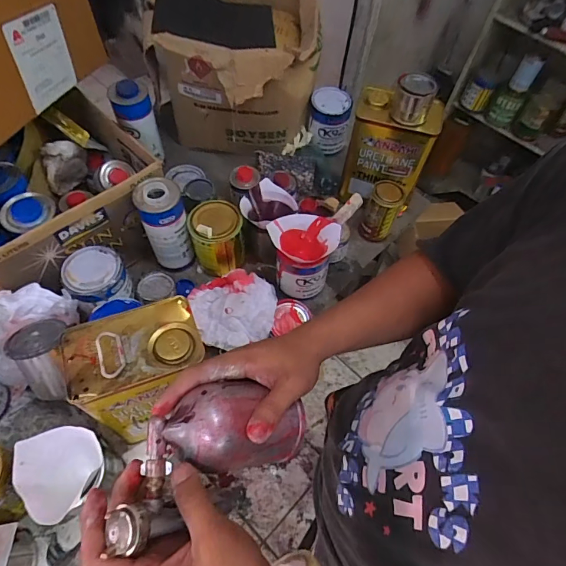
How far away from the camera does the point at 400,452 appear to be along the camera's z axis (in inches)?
13.17

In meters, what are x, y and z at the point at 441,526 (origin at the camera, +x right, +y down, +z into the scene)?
(0.105, 0.161, 0.268)

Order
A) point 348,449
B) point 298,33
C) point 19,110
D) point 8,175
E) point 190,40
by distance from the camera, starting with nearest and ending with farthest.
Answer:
1. point 348,449
2. point 19,110
3. point 8,175
4. point 190,40
5. point 298,33

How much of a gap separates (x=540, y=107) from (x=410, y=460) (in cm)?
169.7

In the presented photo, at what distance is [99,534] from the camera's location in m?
0.276

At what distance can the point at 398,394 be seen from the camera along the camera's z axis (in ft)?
1.216

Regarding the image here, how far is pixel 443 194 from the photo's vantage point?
6.824 feet

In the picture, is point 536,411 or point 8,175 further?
point 8,175

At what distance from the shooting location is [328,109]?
98.3 centimetres

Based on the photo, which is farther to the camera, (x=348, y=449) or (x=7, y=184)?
(x=7, y=184)

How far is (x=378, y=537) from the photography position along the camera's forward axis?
32.4 cm

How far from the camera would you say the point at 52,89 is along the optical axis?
0.727 meters

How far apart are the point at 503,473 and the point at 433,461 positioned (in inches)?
2.49

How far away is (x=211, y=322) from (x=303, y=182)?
43.2cm

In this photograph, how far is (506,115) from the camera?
1.603 metres

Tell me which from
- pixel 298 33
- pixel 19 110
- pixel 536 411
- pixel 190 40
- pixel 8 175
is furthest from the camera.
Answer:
pixel 298 33

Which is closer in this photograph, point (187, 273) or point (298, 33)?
point (187, 273)

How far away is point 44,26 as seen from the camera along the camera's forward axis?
678mm

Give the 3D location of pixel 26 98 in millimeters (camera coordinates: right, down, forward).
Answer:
(-420, -303, 664)

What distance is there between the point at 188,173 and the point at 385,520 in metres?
0.909

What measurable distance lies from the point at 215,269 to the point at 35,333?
360 millimetres

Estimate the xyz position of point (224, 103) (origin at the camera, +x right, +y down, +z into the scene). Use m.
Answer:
(-0.133, -0.407, 0.919)

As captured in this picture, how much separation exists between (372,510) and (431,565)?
70mm
